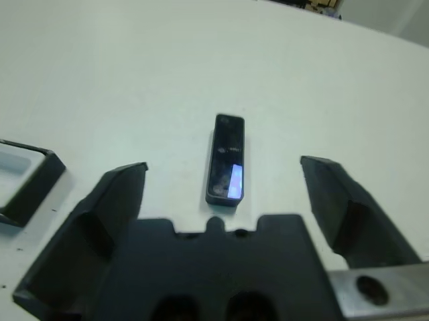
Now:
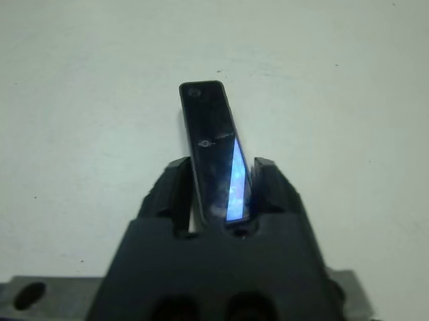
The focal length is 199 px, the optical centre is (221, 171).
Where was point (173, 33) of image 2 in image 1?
[212, 78]
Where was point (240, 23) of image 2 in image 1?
[259, 76]
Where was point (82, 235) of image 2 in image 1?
[152, 201]
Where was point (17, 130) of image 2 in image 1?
[104, 129]
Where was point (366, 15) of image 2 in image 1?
[350, 79]
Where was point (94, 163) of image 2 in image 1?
[160, 157]
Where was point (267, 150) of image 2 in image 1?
[275, 163]
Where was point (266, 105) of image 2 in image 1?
[276, 134]
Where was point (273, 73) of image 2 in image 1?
[281, 113]
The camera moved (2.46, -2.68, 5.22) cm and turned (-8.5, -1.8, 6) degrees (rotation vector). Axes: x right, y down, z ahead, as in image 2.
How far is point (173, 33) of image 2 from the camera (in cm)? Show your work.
Same point in image 1: (212, 78)
Lens distortion: small
Corrected for the turn = (212, 78) rotated by (8.5, 1.8, -6) degrees = (206, 41)
Shift in x = 206 − 173 = 33 px
Pixels from centre = 206 − 221 = -15 px
Depth = (focal length × move right − pixels from centre × move ahead) / shift = (199 × 2.46 − (-15) × 5.22) / 33 = (489.54 − (-78.3)) / 33 = 567.84 / 33 = 17.2 cm
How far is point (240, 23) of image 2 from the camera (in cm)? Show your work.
Same point in image 1: (259, 76)
Lens distortion: small
Corrected for the turn = (259, 76) rotated by (8.5, 1.8, -6) degrees = (256, 32)
Shift in x = 256 − 240 = 16 px
Pixels from centre = 256 − 221 = 35 px
Depth = (focal length × move right − pixels from centre × move ahead) / shift = (199 × 2.46 − 35 × 5.22) / 16 = (489.54 − 182.7) / 16 = 306.84 / 16 = 19.2 cm
